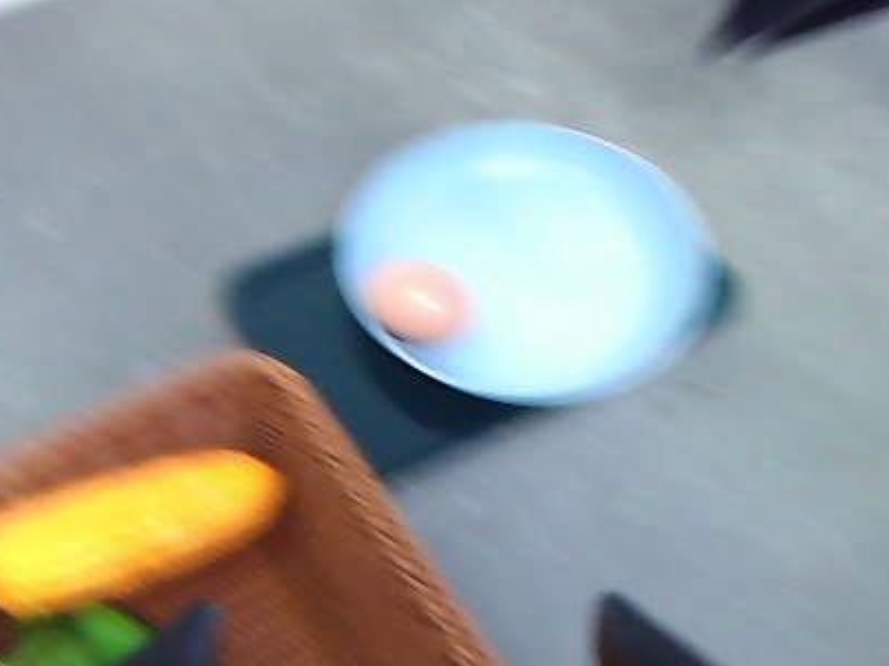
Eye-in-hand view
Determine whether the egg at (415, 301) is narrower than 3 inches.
Yep.
